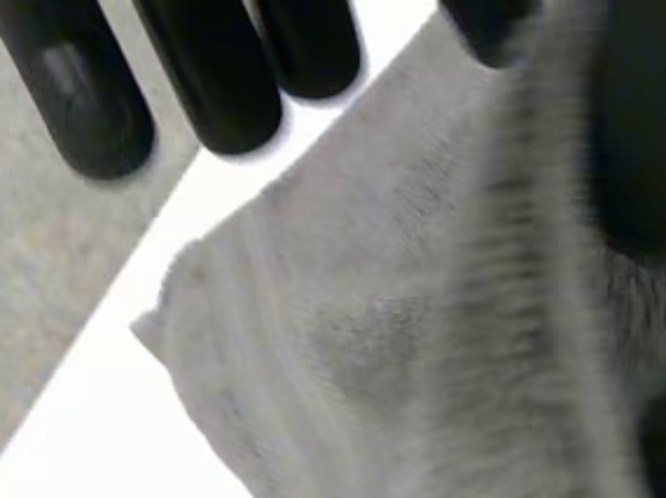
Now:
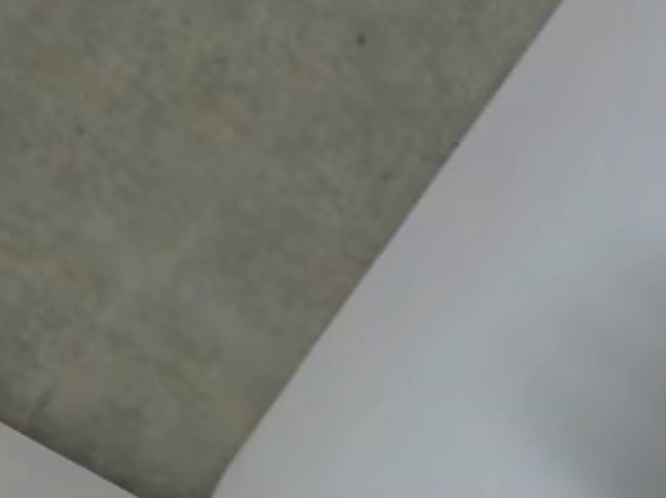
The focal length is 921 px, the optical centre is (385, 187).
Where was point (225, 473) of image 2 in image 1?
out of view
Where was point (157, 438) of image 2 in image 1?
out of view
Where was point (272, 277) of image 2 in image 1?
out of view
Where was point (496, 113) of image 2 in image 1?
[193, 181]
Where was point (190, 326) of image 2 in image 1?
out of view
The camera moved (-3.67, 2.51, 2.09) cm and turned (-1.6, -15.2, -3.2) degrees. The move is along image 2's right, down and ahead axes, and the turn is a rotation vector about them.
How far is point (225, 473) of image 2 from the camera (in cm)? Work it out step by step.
In image 1: out of view, so can't triangulate
Estimated depth ≈ 66.6 cm
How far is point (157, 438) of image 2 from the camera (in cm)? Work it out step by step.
In image 1: out of view, so can't triangulate
Estimated depth ≈ 66.0 cm
